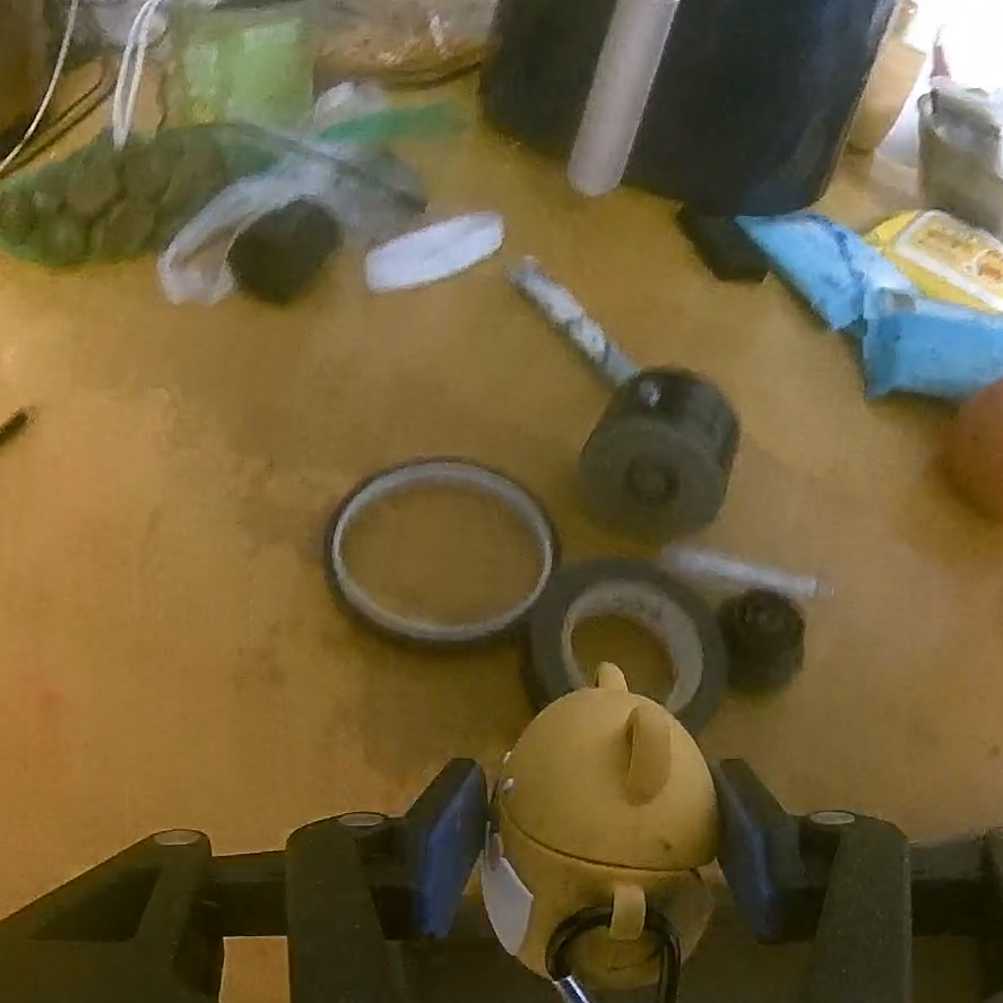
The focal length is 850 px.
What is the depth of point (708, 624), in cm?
30.5
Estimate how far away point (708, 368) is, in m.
0.42
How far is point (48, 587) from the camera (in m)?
0.27
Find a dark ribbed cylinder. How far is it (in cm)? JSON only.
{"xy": [658, 451], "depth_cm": 31.2}
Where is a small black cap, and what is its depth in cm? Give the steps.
Position in the image: (762, 632)
Opposite edges: (756, 590), (773, 693)
Size in the image = sqrt((773 - 756)^2 + (693 - 590)^2) = 104 px
Real size ≈ 3.9 cm
Depth = focal length * real size / size in the image = 850 * 3.9 / 104 = 31.9 cm
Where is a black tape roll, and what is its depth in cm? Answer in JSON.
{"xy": [630, 638], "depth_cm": 31.8}
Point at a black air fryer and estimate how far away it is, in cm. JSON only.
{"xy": [720, 5], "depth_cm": 39.5}
